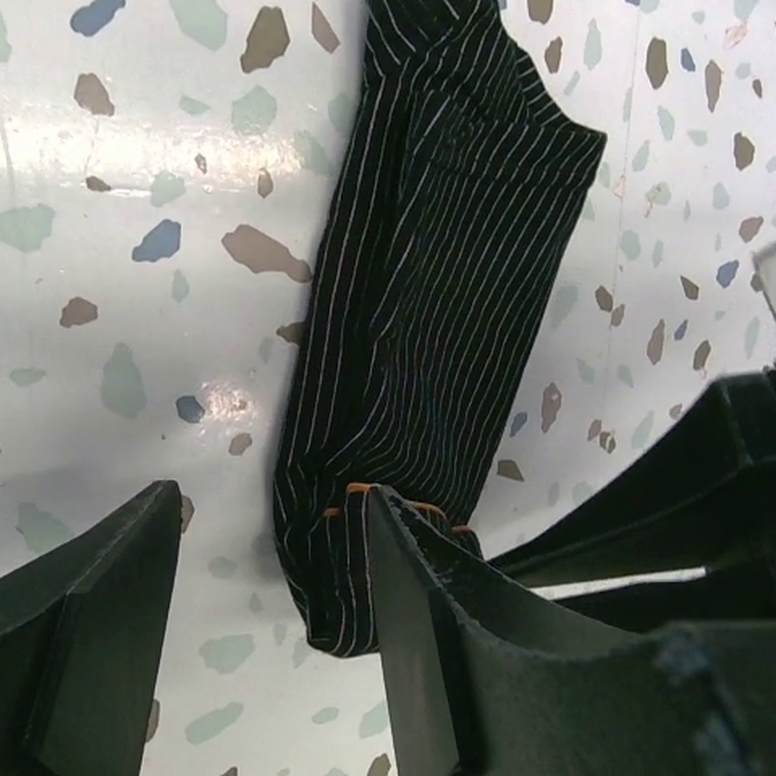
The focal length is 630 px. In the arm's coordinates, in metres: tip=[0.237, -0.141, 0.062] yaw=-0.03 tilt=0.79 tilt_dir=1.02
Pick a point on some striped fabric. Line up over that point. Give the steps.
Striped fabric: at (468, 173)
Where the gripper would land: (202, 444)
Gap right in the picture ≈ 0.094 m
Gap up in the picture ≈ 0.086 m
Picture right, in the arm's axes = (cos(yaw), sin(yaw)) = (cos(-0.03), sin(-0.03)) = (1.000, -0.030)
Picture up, in the arm's axes = (-sin(yaw), cos(yaw)) = (0.030, 1.000)
Move = gap right × picture right + gap up × picture up = 0.094 × (1.000, -0.030) + 0.086 × (0.030, 1.000) = (0.097, 0.083) m
Target = tip + move = (0.237, -0.141) + (0.097, 0.083) = (0.334, -0.058) m
Distance to move = √(0.097² + 0.083²) = 0.128 m
Lined up to begin with (within 0.02 m)? 0.128 ≥ 0.02, so no
